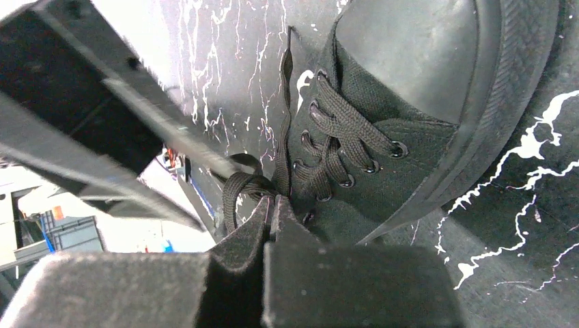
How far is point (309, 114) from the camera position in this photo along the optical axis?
0.15 meters

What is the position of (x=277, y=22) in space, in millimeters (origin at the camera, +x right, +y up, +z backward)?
(-9, 106, -216)

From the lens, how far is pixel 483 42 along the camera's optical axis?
0.09m

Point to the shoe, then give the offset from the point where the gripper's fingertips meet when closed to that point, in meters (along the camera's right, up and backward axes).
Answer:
[410, 61], offset (0.048, 0.053, 0.050)

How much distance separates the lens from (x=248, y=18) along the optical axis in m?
0.24

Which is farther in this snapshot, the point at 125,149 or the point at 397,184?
the point at 125,149

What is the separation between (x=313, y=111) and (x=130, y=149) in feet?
0.40

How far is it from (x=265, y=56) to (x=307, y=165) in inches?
4.99

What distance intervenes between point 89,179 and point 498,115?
170 mm

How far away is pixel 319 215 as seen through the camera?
0.527 feet

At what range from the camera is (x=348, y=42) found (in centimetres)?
11.5

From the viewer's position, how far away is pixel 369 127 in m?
0.12

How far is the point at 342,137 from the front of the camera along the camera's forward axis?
0.420ft

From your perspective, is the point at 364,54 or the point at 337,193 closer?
the point at 364,54

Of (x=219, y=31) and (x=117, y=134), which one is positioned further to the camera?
(x=219, y=31)

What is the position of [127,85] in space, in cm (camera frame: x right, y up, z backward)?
(-8.3, 4.2, -15.0)

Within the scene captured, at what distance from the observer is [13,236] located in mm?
2455
